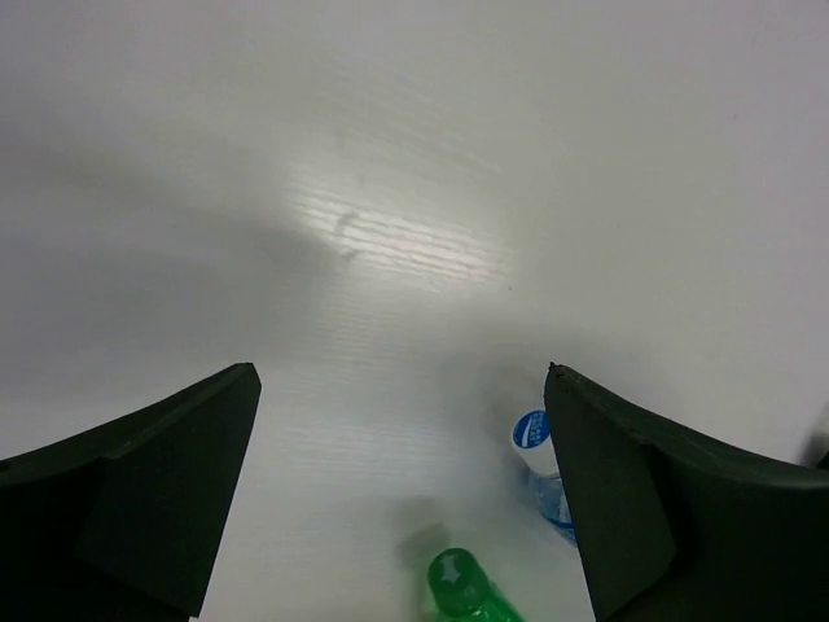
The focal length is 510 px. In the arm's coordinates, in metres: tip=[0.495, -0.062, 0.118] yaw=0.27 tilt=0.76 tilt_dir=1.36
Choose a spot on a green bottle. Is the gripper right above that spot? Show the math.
Green bottle: pixel (461, 588)
Spot straight below the gripper: (317, 310)
Gap right in the picture ~ 0.062 m
Gap up in the picture ~ -0.154 m
Picture right, in the arm's axes = (cos(yaw), sin(yaw)) = (cos(0.27), sin(0.27)) = (0.964, 0.267)
Picture up, in the arm's axes = (-sin(yaw), cos(yaw)) = (-0.267, 0.964)
Move = gap right * picture right + gap up * picture up = 0.062 * (0.964, 0.267) + (-0.154) * (-0.267, 0.964) = (0.101, -0.132) m
Goal = tip + move = (0.495, -0.062) + (0.101, -0.132) = (0.596, -0.194) m
Length of the move = sqrt(0.101**2 + (-0.132)**2) = 0.166 m
Lined up (within 0.02 m)? 0.166 >= 0.02, so no
